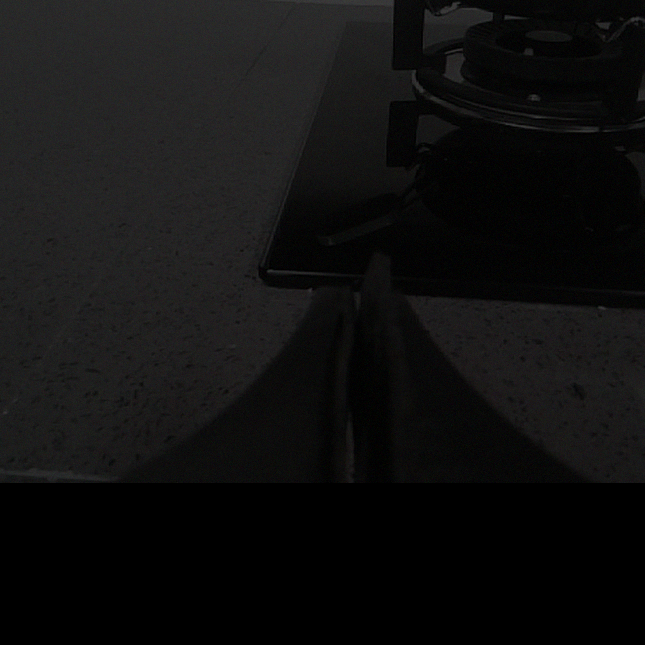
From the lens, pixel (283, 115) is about 40.6 centimetres away.
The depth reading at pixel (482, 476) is 6.3 centimetres.
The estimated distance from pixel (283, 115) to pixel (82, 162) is 12.1 centimetres.
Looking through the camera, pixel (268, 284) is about 25.3 centimetres away.
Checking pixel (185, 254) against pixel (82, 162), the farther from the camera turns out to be pixel (82, 162).
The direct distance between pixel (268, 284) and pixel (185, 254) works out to 4.1 centimetres.
